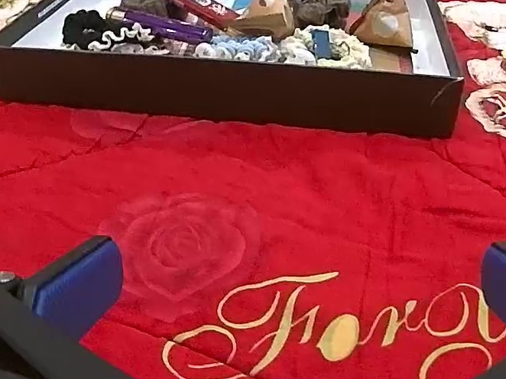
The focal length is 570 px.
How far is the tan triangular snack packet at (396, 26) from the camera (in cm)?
44.8
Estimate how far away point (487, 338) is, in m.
0.213
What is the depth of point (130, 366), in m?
0.196
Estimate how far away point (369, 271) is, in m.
0.248
